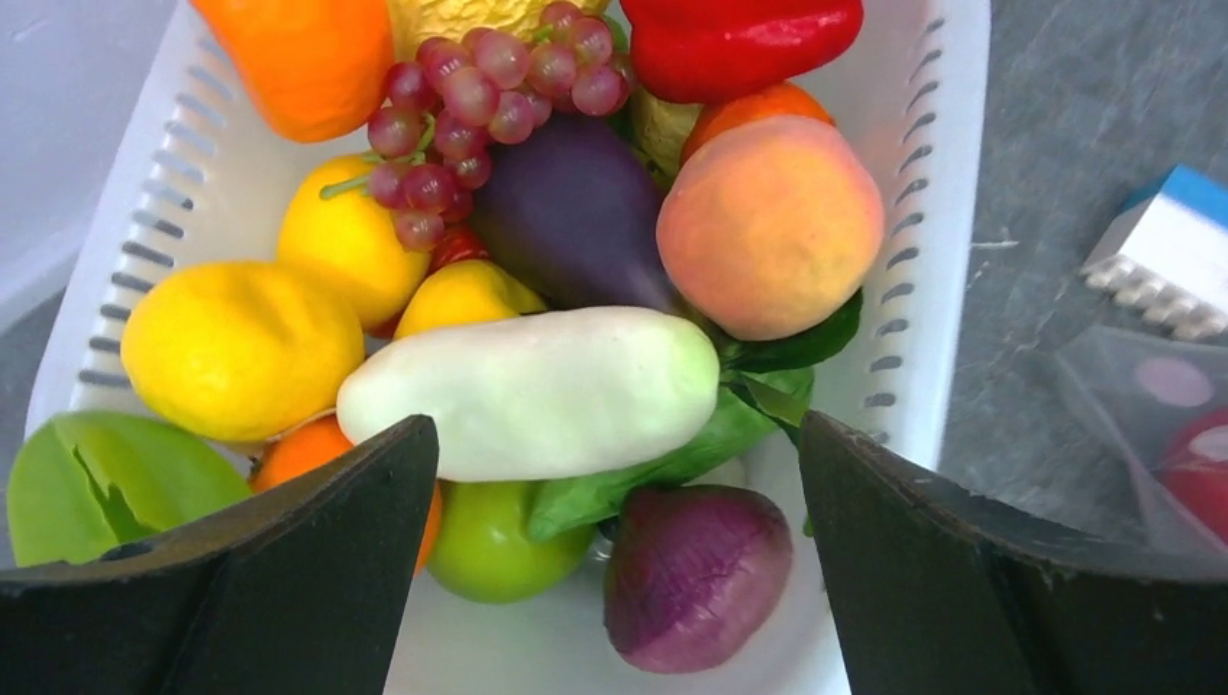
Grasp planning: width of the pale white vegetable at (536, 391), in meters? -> 0.054
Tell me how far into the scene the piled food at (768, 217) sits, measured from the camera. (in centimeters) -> 18.9
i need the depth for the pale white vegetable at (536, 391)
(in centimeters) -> 20.0
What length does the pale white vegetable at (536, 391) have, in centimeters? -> 12.9
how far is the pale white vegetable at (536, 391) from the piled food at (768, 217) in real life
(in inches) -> 3.5
